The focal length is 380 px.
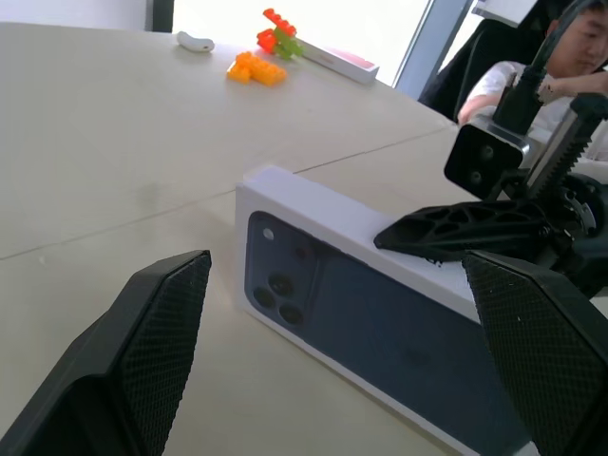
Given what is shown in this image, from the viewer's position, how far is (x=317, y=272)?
181 millimetres

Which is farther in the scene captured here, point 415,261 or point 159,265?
point 415,261

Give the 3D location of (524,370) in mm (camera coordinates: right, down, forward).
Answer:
(45, 28, 75)

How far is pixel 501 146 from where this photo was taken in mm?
196

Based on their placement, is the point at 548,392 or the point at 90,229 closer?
the point at 548,392

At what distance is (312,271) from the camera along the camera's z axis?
182 mm

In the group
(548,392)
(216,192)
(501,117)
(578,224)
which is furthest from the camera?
(216,192)

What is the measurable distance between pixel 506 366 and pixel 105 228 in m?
0.238

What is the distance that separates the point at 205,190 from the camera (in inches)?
11.95

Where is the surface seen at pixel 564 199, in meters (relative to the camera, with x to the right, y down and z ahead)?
(0.109, -0.013, 0.155)

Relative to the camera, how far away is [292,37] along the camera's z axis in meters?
0.646

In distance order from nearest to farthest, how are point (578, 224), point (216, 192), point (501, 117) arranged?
point (578, 224) → point (501, 117) → point (216, 192)

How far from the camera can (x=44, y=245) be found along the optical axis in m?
0.217

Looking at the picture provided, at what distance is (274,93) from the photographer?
51.4 cm

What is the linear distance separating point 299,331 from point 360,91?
549mm

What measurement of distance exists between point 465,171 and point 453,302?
0.329 feet

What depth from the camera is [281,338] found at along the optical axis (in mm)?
221

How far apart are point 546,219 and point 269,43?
580 mm

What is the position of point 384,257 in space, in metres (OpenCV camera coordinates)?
(0.033, 0.011, 0.154)

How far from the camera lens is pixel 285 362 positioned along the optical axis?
0.672 ft

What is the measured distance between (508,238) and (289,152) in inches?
10.91

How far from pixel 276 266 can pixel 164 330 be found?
0.408 ft

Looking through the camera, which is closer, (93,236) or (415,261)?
(415,261)
